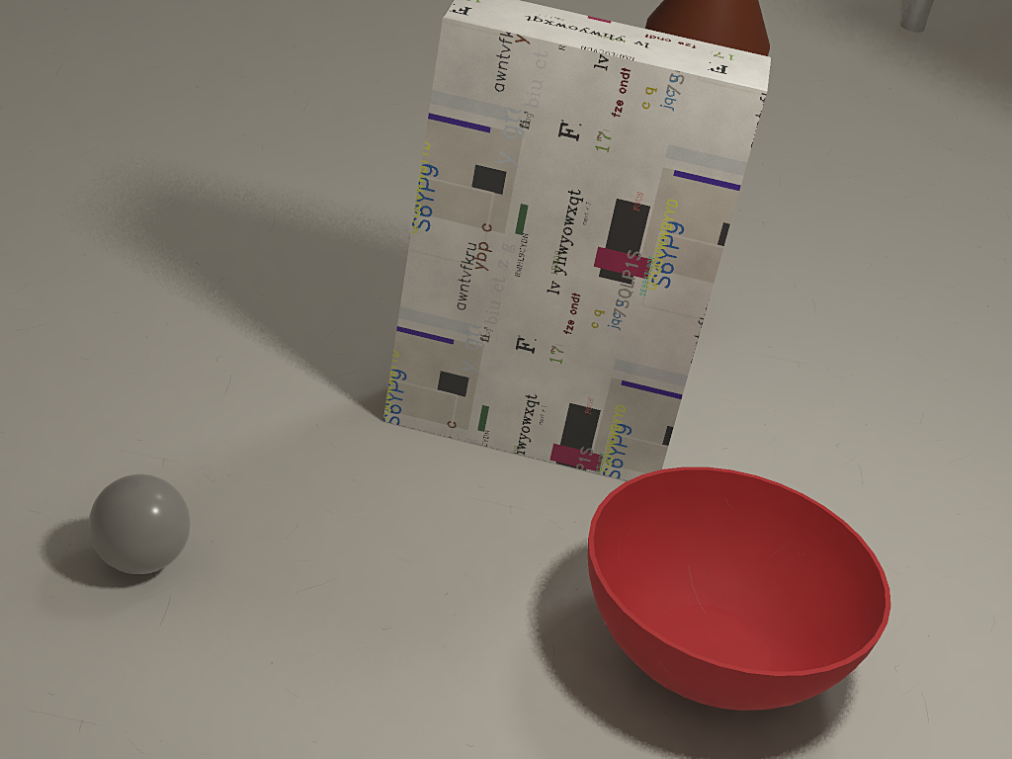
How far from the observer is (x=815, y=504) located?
0.949m

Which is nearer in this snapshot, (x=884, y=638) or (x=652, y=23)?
(x=884, y=638)

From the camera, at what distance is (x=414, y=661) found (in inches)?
34.83

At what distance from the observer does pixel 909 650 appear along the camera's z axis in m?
0.960

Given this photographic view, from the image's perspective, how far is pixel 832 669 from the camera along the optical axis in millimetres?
833

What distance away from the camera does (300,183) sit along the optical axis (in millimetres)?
1314

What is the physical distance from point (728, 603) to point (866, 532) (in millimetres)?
141

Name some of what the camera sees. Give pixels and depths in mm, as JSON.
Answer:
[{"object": "box", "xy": [567, 232], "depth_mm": 959}, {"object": "bowl", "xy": [734, 587], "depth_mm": 966}]

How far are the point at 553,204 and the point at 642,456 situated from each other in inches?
7.45

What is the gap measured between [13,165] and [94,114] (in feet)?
0.382

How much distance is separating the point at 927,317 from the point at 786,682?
554mm

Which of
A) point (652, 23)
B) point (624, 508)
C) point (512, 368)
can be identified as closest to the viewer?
point (624, 508)

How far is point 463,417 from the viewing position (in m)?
1.048

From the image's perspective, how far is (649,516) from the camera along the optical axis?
3.139ft

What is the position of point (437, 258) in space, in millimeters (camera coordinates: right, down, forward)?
(-43, -76, 986)

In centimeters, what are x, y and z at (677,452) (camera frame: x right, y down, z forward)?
(11.8, 5.0, 108.9)

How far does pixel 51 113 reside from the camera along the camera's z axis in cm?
134.3

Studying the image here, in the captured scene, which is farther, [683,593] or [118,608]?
[683,593]
